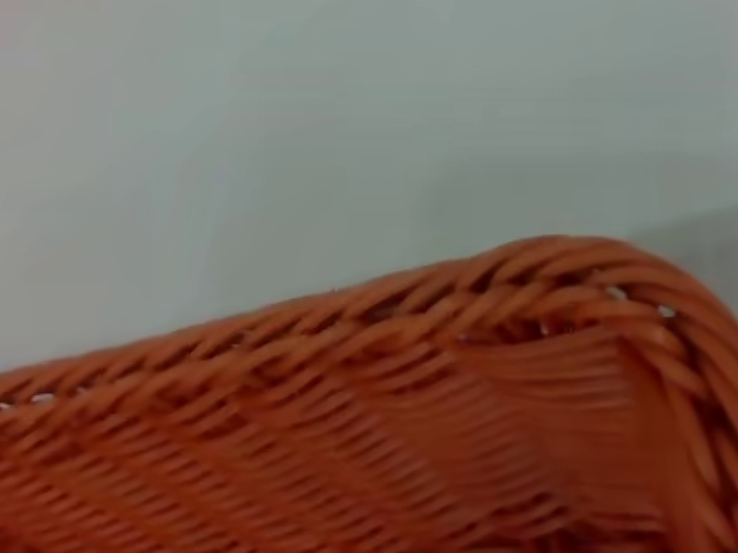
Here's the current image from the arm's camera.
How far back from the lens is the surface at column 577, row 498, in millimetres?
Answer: Approximately 264 millimetres.
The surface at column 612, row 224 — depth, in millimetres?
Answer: Approximately 313 millimetres.
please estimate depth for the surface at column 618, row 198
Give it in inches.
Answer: Approximately 12 inches.
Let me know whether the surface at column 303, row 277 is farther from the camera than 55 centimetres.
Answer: Nope.
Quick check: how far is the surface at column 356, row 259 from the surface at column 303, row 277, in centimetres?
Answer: Approximately 2 centimetres.
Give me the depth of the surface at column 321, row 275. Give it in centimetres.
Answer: Approximately 37 centimetres.
